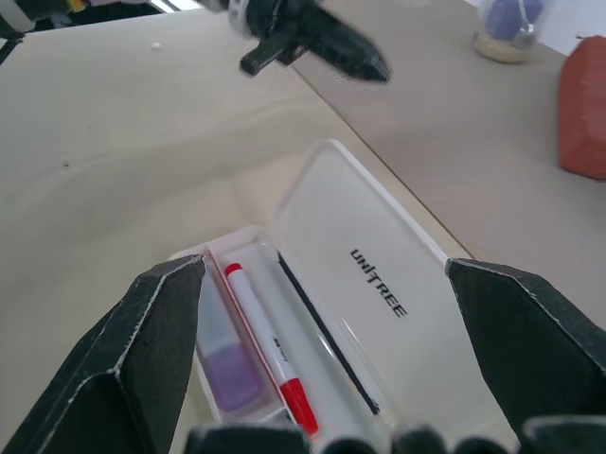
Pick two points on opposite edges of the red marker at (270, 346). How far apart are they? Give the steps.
True size ≈ 12.4 cm
Edges: (231, 264), (313, 433)
Size in pixels = √((313 - 231)² + (433 - 264)²) = 188 px
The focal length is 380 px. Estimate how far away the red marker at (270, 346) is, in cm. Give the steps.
Distance from the camera = focal length · true size / size in pixels = 380 · 12.4 / 188 = 25.1 cm
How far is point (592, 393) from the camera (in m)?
0.060
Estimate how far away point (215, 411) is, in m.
0.222
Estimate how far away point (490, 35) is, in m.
0.514
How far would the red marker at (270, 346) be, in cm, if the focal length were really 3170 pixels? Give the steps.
Distance from the camera = focal length · true size / size in pixels = 3170 · 12.4 / 188 = 209.1 cm
